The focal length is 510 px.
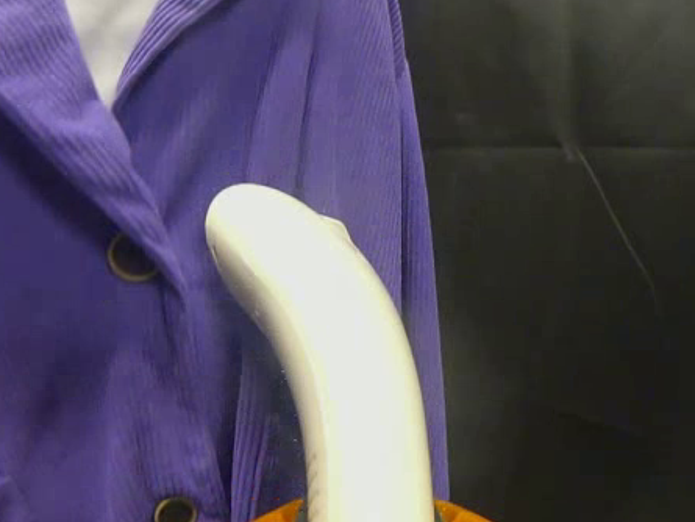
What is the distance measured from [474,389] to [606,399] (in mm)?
189

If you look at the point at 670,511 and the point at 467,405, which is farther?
the point at 467,405

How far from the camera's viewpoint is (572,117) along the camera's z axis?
0.573m

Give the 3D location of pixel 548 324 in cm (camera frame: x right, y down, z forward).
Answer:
(24.5, 8.7, 58.5)

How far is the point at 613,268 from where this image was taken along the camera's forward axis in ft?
1.735

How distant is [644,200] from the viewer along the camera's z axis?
1.650ft

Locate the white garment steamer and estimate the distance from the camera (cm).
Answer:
[355, 450], 11.1 cm

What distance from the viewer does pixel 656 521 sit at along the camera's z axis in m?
0.451

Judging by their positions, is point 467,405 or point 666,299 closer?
point 666,299

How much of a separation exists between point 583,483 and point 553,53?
0.635 metres

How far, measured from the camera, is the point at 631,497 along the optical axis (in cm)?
48.0

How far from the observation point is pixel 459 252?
68.9 cm

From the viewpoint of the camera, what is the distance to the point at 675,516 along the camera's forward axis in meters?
0.435

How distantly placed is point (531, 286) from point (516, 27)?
422 millimetres

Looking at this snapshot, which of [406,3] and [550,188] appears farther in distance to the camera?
[406,3]

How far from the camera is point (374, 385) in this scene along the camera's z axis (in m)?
0.120

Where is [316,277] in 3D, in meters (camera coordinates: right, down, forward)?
(-0.008, 0.005, 0.133)

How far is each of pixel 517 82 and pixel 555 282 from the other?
31.4 centimetres
